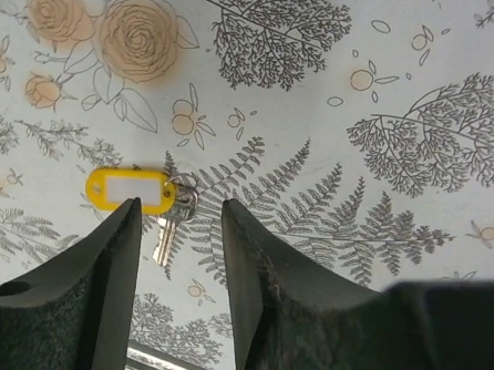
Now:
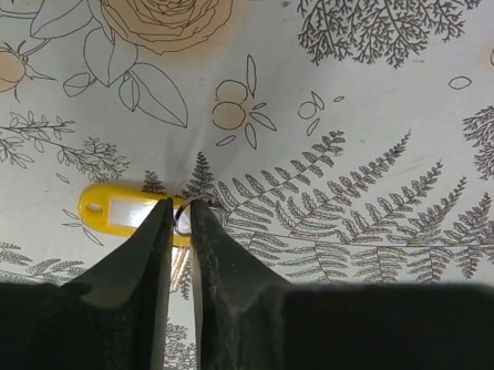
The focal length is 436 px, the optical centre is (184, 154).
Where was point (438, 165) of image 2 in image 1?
[338, 166]
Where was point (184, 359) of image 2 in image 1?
[172, 343]
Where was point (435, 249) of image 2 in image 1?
[358, 243]
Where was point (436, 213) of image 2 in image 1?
[349, 208]
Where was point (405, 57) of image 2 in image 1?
[292, 83]
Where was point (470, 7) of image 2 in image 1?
[326, 49]
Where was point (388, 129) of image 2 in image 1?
[293, 135]
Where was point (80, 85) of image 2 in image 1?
[91, 103]
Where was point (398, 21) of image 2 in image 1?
[281, 60]
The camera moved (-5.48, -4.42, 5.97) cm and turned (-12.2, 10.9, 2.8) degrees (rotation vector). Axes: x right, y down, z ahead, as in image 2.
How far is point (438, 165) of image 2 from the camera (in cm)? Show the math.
Same point in image 1: (338, 166)
Lens distortion: small
Without the rotation = (338, 166) rotated by (12.2, -10.9, -2.8) degrees = (249, 68)
Parallax in x = 249 - 438 = -189 px
Pixels from centre = 249 - 184 = 65 px
Depth = (focal length * move right - pixels from centre * move ahead) / parallax = (436 * (-5.48) - 65 * 5.97) / (-189) = (-2389.28 - 388.05) / (-189) = -2777.33 / (-189) = 14.7 cm
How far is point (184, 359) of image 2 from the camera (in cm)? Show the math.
Same point in image 1: (172, 343)
Lens distortion: small
Without the rotation = (172, 343) rotated by (12.2, -10.9, -2.8) degrees = (98, 245)
Parallax in y = 245 - 359 = -114 px
Pixels from centre = 245 - 154 = 91 px
Depth = (focal length * move down - pixels from centre * move ahead) / parallax = (436 * (-4.42) - 91 * 5.97) / (-114) = (-1927.12 - 543.27) / (-114) = -2470.39 / (-114) = 21.7 cm
